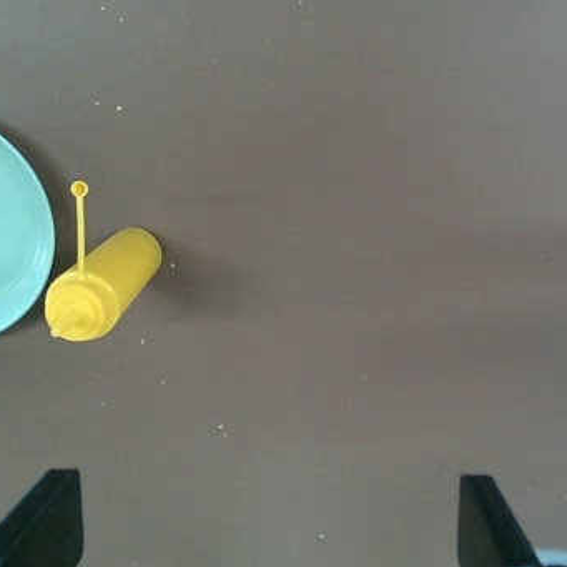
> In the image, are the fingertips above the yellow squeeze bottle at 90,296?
No.
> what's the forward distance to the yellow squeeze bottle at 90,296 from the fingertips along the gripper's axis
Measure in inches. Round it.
I'd say 10 in.
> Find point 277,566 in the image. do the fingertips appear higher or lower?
The fingertips are higher in the image.
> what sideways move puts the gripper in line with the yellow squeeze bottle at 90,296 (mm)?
Around 130 mm left.
